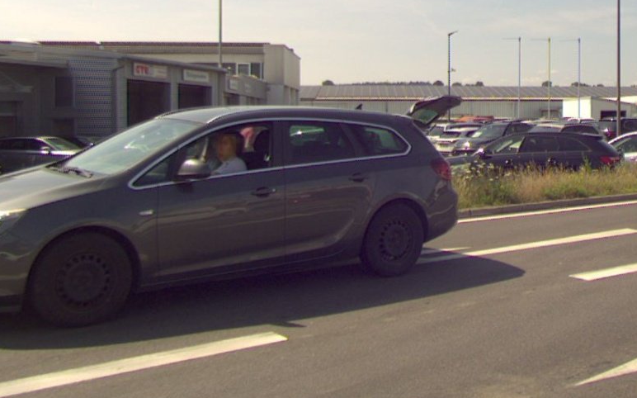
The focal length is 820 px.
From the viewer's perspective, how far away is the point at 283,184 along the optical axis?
6.75 m

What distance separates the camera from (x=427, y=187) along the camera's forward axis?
24.5ft

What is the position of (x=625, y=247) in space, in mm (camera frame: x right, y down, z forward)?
(3325, 528, 8583)

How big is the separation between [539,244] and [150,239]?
4.42 meters

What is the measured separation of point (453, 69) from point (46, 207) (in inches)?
2164

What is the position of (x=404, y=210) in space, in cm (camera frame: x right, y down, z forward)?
(79, 11, 740)

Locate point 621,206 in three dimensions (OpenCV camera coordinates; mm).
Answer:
(4520, 146, 11779)

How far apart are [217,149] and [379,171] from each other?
4.71 feet

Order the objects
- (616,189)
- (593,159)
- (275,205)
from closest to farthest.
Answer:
(275,205), (616,189), (593,159)

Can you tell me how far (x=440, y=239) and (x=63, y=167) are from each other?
3.27 meters

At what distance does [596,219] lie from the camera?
1072cm

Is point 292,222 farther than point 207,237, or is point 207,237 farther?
point 292,222

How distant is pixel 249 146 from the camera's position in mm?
7250

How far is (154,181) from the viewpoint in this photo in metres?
6.26

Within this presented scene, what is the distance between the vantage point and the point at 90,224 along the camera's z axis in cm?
598

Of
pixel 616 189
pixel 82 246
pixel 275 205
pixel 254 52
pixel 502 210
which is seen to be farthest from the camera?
pixel 254 52

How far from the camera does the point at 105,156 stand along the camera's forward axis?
24.7 ft

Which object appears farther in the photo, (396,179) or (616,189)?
(616,189)

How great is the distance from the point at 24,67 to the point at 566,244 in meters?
28.8

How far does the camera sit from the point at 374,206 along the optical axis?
7196mm

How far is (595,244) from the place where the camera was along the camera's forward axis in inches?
344

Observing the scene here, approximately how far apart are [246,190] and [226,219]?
26cm

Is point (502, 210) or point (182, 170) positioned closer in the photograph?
point (182, 170)
